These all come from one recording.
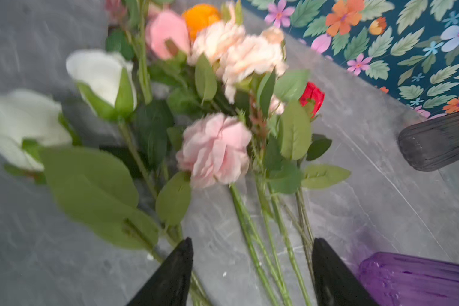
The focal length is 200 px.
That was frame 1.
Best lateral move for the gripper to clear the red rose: left.
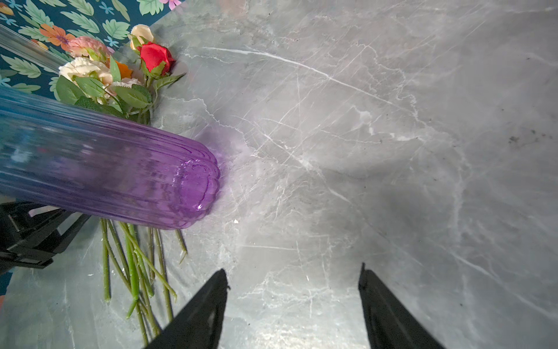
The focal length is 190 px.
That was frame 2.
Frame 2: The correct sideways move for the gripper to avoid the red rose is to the right.
